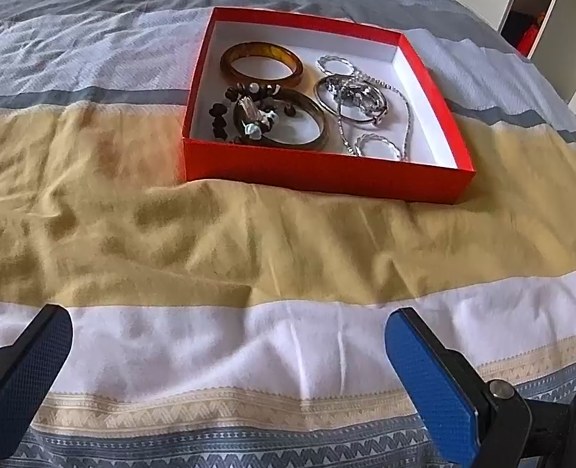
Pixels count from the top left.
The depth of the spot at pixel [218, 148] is 21.1 centimetres.
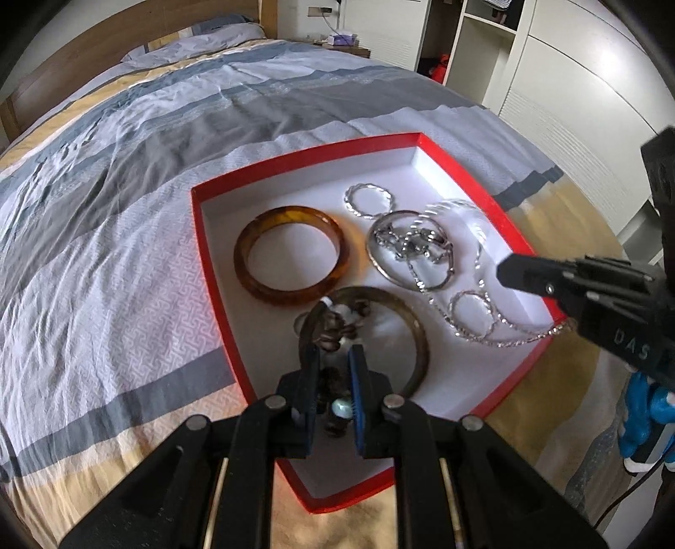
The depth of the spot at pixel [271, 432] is 7.0 centimetres.
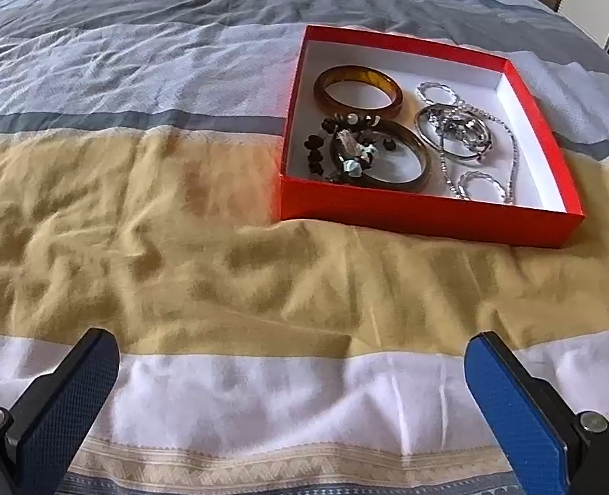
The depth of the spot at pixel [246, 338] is 19.6 centimetres.
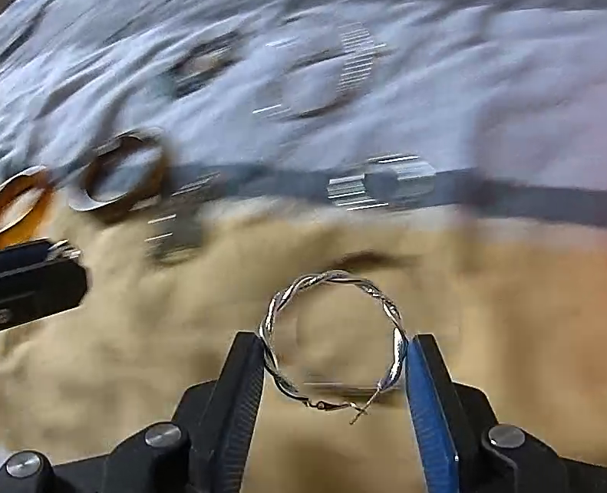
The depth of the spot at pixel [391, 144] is 25.1 centimetres.
